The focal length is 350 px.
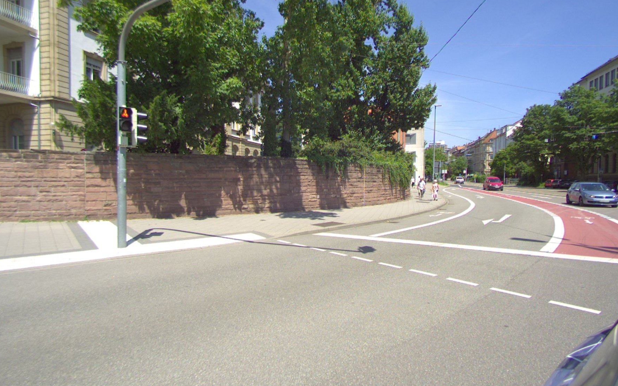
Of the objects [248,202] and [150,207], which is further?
[248,202]

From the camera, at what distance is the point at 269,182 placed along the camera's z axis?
1493 cm

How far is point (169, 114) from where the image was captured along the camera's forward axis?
442 inches

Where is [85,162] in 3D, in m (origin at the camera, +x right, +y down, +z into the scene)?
(-7.66, -1.00, 11.66)

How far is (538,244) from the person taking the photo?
8.49m

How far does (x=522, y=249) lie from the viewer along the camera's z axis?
7892mm

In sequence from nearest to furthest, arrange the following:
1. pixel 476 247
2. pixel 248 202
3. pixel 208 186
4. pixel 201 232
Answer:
1. pixel 476 247
2. pixel 201 232
3. pixel 208 186
4. pixel 248 202

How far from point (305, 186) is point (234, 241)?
740 centimetres

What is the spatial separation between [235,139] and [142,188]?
32984 mm

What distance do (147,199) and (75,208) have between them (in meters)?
2.27

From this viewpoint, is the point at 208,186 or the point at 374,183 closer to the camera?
the point at 208,186

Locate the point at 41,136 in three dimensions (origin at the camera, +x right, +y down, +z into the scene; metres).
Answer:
(-17.49, -3.56, 22.15)

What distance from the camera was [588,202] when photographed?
69.7ft

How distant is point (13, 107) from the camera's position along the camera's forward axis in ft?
74.7

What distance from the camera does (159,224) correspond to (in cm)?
1104

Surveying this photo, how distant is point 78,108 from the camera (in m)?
11.2

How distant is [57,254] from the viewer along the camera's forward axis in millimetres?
7136

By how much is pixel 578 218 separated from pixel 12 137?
33.2m

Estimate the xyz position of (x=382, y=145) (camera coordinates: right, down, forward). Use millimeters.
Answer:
(5952, -3676, 28355)

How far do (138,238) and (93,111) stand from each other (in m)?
6.05

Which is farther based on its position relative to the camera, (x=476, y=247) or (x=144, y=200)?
(x=144, y=200)

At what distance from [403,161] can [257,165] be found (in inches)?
508

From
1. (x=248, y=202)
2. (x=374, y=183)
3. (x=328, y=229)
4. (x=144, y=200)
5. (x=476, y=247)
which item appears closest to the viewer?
(x=476, y=247)
